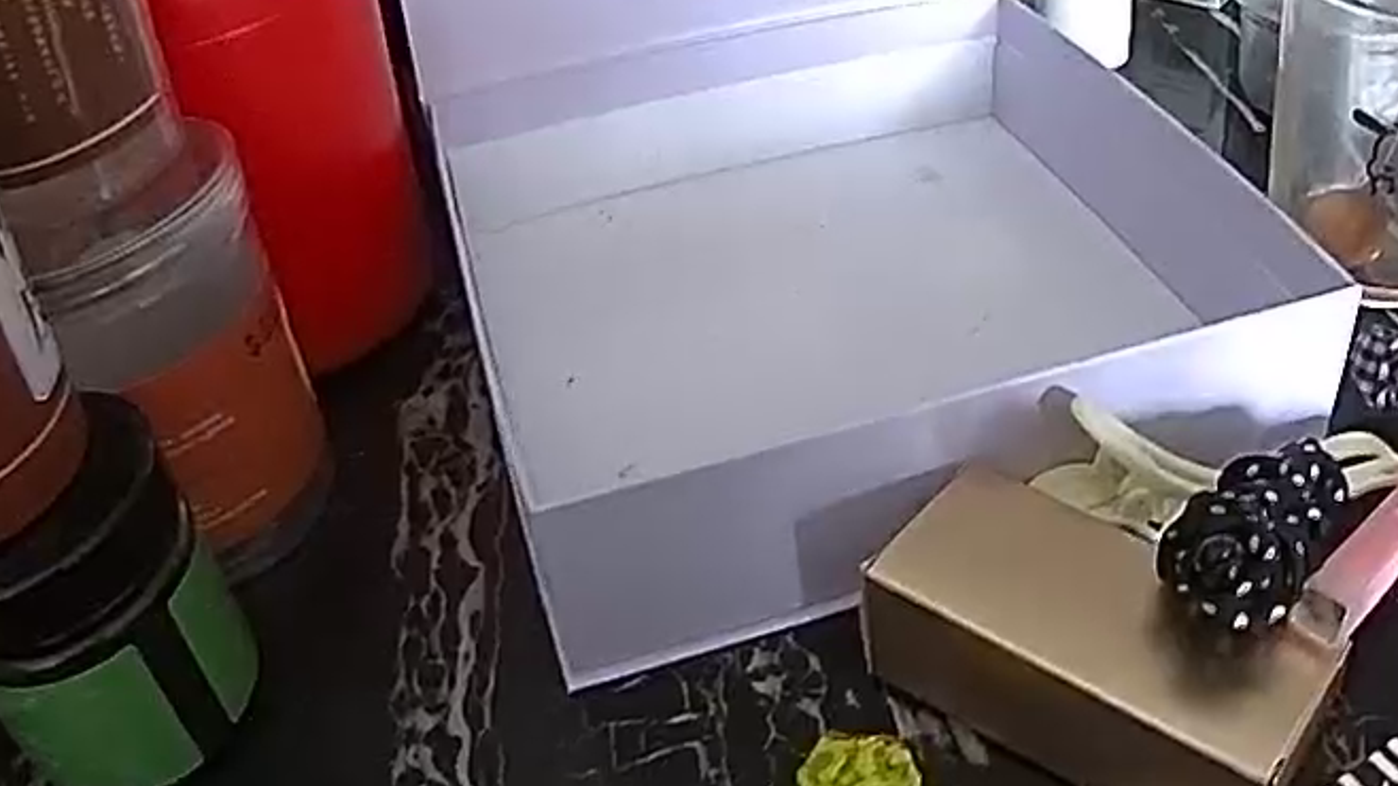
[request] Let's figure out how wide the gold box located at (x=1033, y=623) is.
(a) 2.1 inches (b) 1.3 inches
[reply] a
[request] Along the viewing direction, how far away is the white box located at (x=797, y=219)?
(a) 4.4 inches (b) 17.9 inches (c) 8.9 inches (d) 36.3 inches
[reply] b
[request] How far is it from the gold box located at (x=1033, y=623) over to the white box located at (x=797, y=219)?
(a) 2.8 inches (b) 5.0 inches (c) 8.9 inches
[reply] c
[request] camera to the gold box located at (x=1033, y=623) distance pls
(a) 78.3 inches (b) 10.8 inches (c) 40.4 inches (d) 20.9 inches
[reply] b
